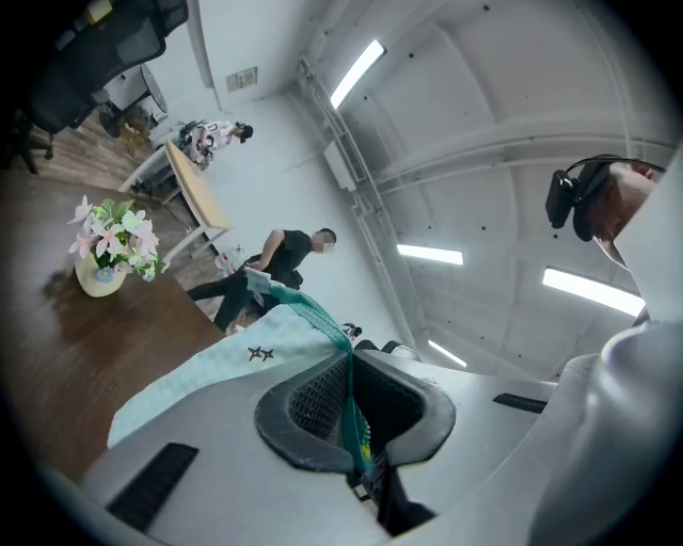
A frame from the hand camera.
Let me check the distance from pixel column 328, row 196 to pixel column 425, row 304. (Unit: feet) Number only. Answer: 13.8
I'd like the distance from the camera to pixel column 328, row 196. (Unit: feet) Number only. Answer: 10.8
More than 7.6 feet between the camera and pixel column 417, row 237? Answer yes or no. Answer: Yes
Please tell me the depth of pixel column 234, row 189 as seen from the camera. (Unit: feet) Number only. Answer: 8.1
